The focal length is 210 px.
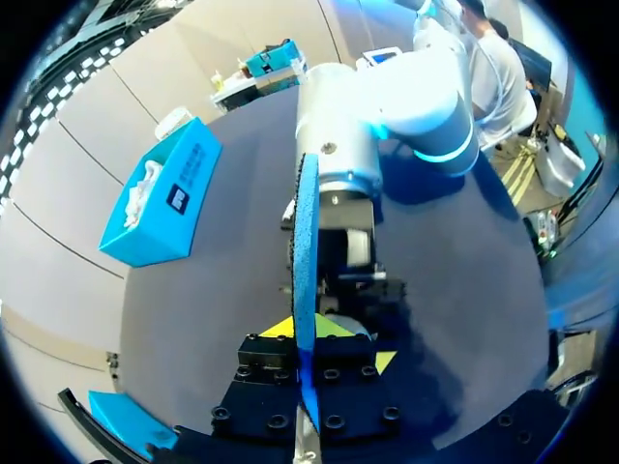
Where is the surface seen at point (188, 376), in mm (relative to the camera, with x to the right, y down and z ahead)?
(-218, 254, 259)

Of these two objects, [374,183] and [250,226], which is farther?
[250,226]

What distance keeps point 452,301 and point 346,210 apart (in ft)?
0.611

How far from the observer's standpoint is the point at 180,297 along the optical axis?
1.123 ft

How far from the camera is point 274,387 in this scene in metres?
0.062

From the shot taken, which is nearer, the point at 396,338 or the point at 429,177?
the point at 396,338

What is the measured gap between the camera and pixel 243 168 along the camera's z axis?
0.457 m

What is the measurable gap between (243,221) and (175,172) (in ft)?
0.666

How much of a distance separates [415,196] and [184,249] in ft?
1.461

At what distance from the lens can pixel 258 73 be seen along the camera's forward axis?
1089 millimetres

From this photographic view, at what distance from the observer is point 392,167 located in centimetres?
32.4

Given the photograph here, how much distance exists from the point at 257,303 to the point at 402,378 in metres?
0.229

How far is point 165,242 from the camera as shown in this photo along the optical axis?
1.074 feet

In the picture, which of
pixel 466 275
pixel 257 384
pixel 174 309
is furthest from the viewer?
pixel 174 309

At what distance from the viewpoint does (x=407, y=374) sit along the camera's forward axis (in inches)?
7.27

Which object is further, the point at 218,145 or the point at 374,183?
the point at 218,145

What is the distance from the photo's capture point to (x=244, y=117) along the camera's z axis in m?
0.623

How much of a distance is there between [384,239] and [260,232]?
203mm

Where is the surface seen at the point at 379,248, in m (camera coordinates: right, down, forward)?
(0.099, 0.017, 0.271)

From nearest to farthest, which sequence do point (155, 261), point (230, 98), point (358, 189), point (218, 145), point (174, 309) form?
point (358, 189), point (174, 309), point (155, 261), point (218, 145), point (230, 98)

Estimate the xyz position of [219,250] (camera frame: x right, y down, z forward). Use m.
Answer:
(-0.168, 0.027, 0.361)

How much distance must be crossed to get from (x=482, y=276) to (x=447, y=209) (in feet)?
0.381

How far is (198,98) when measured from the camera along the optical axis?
175.8 centimetres
